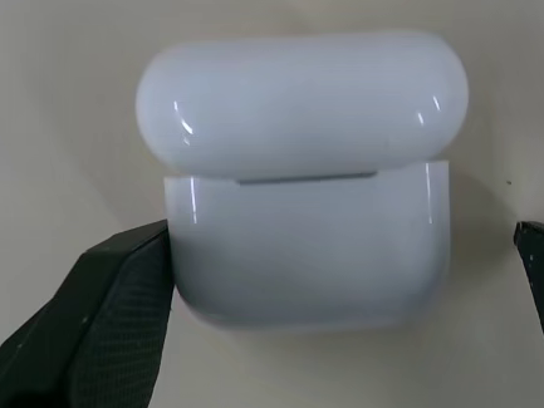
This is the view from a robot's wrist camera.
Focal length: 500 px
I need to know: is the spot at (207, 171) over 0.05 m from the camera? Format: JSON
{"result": true}
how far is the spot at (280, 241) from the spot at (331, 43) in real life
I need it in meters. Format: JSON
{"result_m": 0.033}
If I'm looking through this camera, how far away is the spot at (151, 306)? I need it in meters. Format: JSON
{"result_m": 0.082}
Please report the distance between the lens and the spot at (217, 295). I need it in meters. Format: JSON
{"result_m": 0.086}
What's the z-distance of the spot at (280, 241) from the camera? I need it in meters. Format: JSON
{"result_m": 0.083}
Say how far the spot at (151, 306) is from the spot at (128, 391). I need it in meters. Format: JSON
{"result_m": 0.014}
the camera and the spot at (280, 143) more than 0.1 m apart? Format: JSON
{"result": false}
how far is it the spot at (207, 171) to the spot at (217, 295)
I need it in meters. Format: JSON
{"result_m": 0.022}
